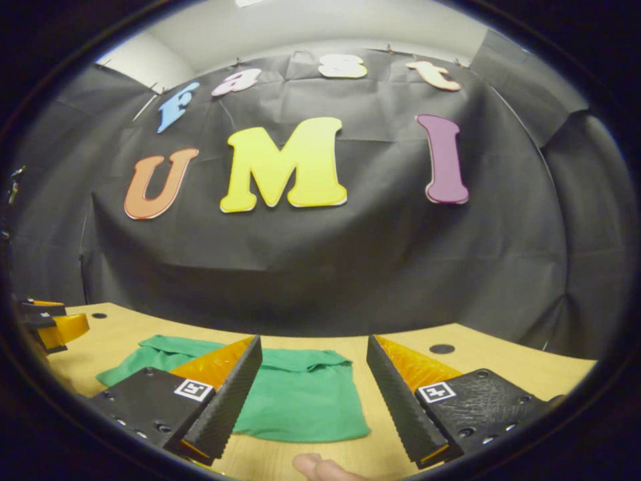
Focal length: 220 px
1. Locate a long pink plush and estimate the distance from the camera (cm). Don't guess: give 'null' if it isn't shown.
null
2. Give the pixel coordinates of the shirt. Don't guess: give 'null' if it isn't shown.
(302,394)
